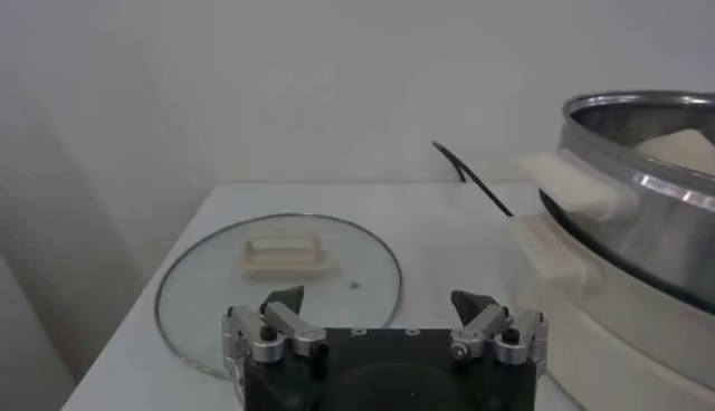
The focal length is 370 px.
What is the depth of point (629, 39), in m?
0.569
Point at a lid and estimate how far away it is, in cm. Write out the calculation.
Pixel: (217, 278)
Edge pixels: (156, 324), (389, 249)
Size in pixels = √((389 − 156)² + (324 − 249)²) = 245 px
Physical size ≈ 28.6 cm
Depth = focal length × physical size / size in pixels = 370 × 28.6 / 245 = 43.2 cm
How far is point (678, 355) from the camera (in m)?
0.237
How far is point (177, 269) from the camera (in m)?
0.452
